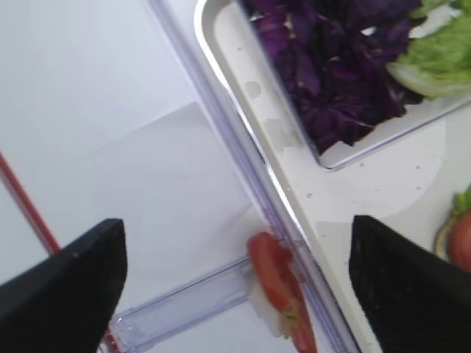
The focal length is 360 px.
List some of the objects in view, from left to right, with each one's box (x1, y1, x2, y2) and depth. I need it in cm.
clear plastic container: [0, 0, 358, 353], 27.1 cm
red chili pepper: [247, 232, 317, 353], 23.8 cm
purple cabbage: [247, 0, 423, 153], 24.5 cm
red tomato: [247, 232, 295, 313], 23.9 cm
green lettuce: [388, 0, 471, 97], 24.4 cm

